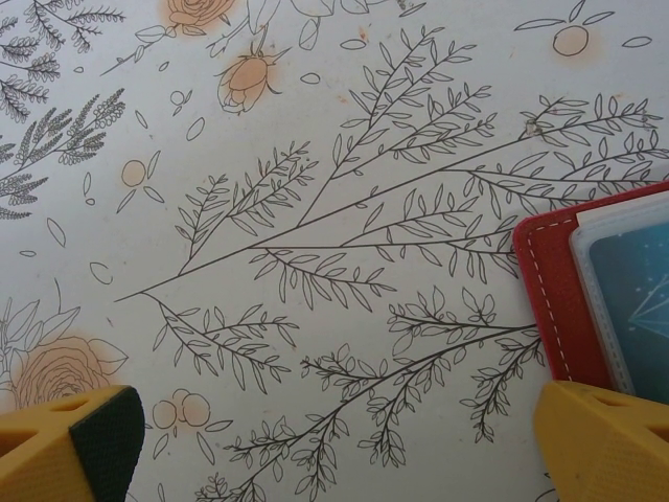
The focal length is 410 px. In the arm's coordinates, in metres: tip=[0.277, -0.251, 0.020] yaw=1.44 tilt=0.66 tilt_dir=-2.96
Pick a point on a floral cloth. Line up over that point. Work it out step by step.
Floral cloth: at (314, 210)
Where the gripper would land: (351, 394)
Error right in the image ≈ -0.009 m
Error up in the image ≈ 0.050 m
Image right, in the arm's axes = (cos(yaw), sin(yaw)) = (cos(1.44), sin(1.44)) = (0.130, 0.991)
Image up, in the arm's axes = (-sin(yaw), cos(yaw)) = (-0.991, 0.130)
Move = error right * image right + error up * image up = -0.009 * (0.130, 0.991) + 0.050 * (-0.991, 0.130) = (-0.051, -0.002) m
Goal = tip + move = (0.277, -0.251) + (-0.051, -0.002) = (0.226, -0.253) m
Distance to move = sqrt((-0.051)^2 + (-0.002)^2) = 0.051 m
Already lined up (within 0.02 m)? 0.051 >= 0.02, so no
